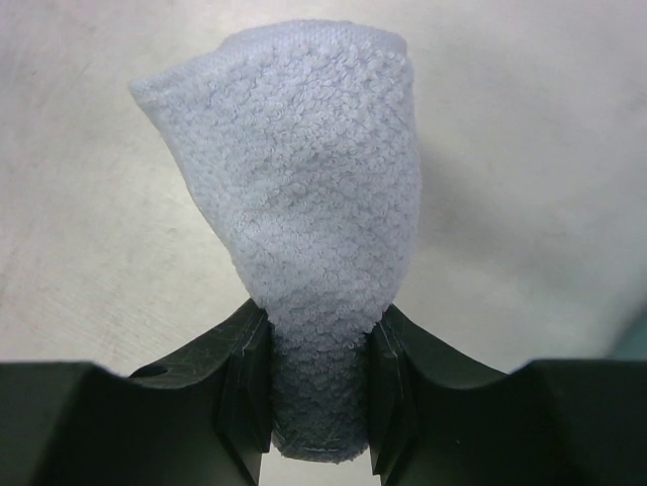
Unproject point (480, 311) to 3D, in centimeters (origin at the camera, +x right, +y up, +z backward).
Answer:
(11.5, -5.0, -28.7)

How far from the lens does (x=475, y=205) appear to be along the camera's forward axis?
267 mm

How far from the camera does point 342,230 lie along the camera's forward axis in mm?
102

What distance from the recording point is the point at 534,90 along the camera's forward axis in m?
0.245

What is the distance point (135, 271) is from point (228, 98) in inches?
9.85

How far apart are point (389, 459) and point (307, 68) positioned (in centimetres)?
9.1

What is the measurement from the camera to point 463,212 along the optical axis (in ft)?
0.885

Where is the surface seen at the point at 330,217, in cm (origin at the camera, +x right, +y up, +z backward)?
(0.2, 0.6, -10.1)

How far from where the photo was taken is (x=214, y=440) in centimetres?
6.4

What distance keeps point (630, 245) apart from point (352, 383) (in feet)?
0.831

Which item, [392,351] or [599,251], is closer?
[392,351]

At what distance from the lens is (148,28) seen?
10.17 inches

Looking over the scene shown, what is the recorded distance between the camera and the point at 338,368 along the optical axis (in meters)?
0.109

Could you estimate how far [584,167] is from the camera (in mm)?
254

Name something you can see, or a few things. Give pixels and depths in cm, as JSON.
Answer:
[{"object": "rolled pale light-blue towel", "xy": [314, 172], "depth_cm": 9.8}]

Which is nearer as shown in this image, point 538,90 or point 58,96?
point 538,90

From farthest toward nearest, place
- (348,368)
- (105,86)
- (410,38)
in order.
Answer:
(105,86), (410,38), (348,368)

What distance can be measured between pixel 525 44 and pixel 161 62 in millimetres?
231
